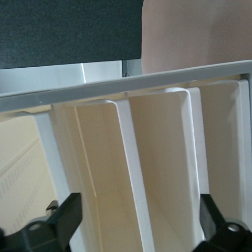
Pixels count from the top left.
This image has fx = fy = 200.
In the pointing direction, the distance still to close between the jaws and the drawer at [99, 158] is 38 cm.
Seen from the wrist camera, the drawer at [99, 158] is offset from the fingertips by 13 cm to the left.
